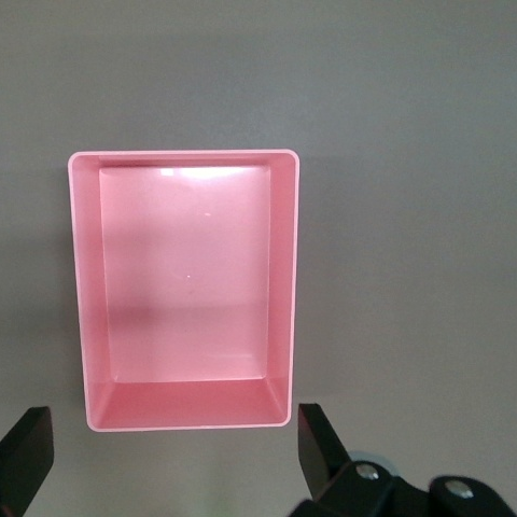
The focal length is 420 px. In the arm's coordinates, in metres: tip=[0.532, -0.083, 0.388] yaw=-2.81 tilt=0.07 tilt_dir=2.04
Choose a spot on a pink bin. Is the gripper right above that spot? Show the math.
Pink bin: at (184, 234)
Where the gripper would land: (188, 249)
Error right in the picture ≈ -0.005 m
Error up in the picture ≈ 0.021 m
Picture right, in the arm's axes = (cos(yaw), sin(yaw)) = (cos(-2.81), sin(-2.81)) = (-0.946, -0.326)
Picture up, in the arm's axes = (-sin(yaw), cos(yaw)) = (0.326, -0.946)
Move = error right × picture right + error up × picture up = -0.005 × (-0.946, -0.326) + 0.021 × (0.326, -0.946) = (0.012, -0.018) m
Goal = tip + move = (0.532, -0.083) + (0.012, -0.018) = (0.544, -0.101) m
Distance to move = √(0.012² + (-0.018)²) = 0.022 m
Lined up (within 0.02 m)? 0.022 ≥ 0.02, so no
